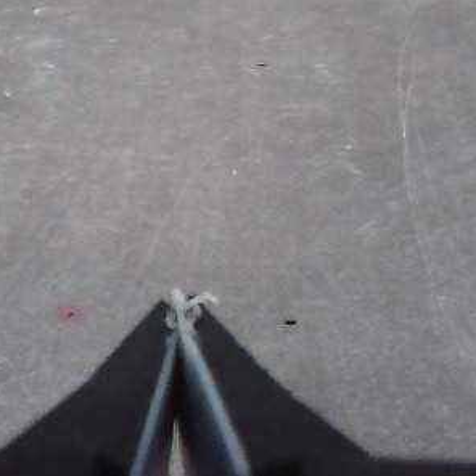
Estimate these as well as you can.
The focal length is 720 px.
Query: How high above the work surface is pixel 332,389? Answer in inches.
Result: 0.0
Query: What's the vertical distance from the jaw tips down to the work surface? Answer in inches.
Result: 4.5
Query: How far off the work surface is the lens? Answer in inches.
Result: 8.3
